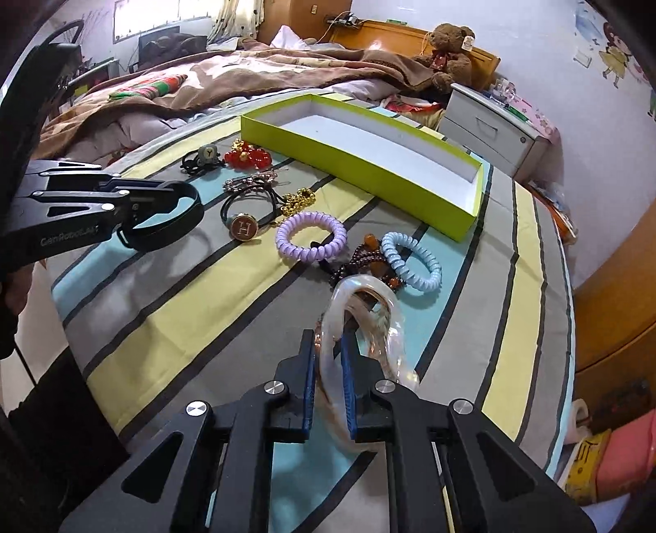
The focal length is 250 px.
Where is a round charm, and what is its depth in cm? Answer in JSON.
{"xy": [242, 226], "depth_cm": 17.4}
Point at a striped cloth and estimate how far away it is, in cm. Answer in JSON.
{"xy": [201, 317], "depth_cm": 14.1}
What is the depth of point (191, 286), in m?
0.15
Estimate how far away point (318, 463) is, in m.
0.10
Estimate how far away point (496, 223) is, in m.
0.25
